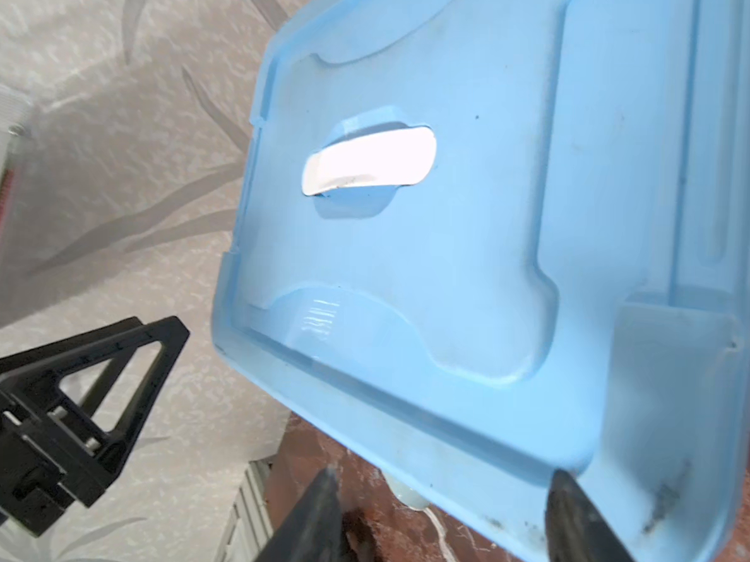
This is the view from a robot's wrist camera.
Question: Would turning the camera to the left make the blue lid drift toward the edge of the frame? Format: JSON
Answer: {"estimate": "yes"}

Question: If a horizontal line swept down the image from its top edge, which would it touch first, the white handle or the blue lid? Format: JSON
Answer: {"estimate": "the white handle"}

Question: In pixel coordinates where y counts downward from the top row, which of the white handle or the blue lid has the larger y value? Format: JSON
Answer: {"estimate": "the blue lid"}

